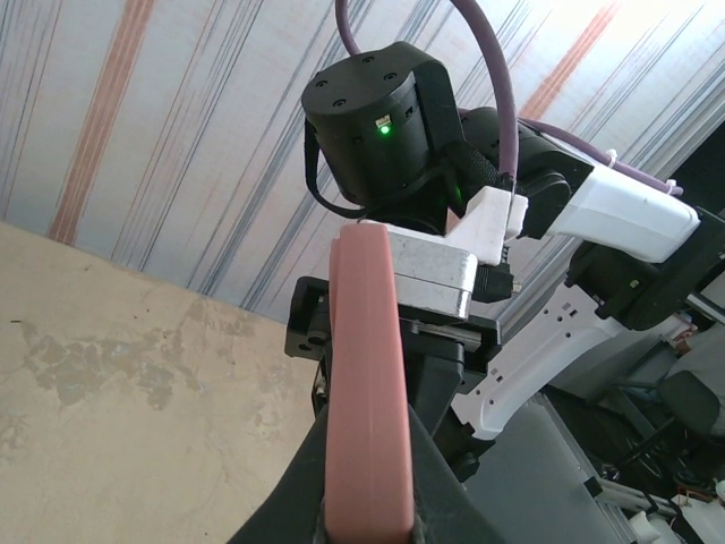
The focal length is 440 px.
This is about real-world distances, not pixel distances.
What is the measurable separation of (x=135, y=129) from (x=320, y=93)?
1.592 feet

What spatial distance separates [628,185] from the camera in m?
0.314

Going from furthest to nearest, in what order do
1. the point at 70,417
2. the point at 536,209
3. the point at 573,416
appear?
the point at 573,416 > the point at 70,417 > the point at 536,209

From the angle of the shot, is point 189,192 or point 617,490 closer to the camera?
point 189,192

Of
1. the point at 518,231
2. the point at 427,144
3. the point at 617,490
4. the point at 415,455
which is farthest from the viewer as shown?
the point at 617,490

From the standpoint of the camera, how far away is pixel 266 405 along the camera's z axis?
563 mm

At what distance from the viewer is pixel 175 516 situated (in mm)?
396

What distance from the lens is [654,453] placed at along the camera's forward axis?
2.628 meters

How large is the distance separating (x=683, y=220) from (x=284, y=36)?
48.7 centimetres

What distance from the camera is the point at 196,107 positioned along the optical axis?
0.586 meters

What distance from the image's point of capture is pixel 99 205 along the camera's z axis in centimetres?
63.2

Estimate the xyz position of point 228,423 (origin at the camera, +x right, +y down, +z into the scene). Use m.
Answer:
(-0.150, 0.178, 0.508)

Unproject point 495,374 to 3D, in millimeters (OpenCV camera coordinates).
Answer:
(155, 119, 497)

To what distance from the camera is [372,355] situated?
0.246 ft

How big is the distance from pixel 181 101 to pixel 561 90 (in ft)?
1.787

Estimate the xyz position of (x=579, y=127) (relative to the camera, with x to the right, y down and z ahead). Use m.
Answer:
(0.351, -0.224, 0.694)

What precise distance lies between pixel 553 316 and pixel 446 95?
1.107 feet

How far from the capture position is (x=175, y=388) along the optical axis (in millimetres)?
505

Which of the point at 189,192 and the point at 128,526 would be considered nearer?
the point at 128,526

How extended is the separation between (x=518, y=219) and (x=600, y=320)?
1.086 feet

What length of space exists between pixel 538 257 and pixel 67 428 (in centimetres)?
69.1

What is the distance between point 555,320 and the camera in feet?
1.523

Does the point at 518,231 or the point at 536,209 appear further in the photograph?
the point at 536,209
